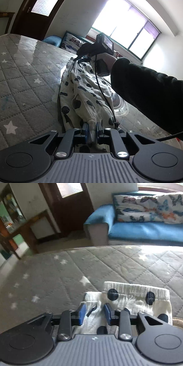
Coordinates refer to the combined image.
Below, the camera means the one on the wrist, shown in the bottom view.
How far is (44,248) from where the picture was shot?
7.020 ft

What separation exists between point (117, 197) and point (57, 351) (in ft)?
5.230

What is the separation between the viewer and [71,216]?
1918 mm

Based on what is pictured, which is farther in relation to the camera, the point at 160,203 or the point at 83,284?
the point at 160,203

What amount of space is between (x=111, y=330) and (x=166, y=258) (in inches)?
8.35

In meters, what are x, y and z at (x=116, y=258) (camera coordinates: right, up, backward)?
(0.062, 0.040, -0.254)

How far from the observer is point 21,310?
23.1 centimetres

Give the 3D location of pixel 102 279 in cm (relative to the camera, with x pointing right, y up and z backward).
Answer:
(2.4, -1.2, -22.1)

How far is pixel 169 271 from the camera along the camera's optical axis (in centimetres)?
18.4

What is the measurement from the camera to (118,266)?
235 mm

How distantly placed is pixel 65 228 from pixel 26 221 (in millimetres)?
881

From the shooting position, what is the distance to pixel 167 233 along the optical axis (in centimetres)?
78.7

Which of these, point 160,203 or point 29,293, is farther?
point 160,203

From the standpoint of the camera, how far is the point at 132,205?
1078 mm

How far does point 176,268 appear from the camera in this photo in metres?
0.181

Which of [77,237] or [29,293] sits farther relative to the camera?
[77,237]

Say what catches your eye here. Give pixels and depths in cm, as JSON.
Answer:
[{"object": "butterfly pillow", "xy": [150, 208], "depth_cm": 100.3}, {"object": "blue sofa", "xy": [150, 230], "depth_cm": 86.3}]

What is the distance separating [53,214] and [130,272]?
2.169 m
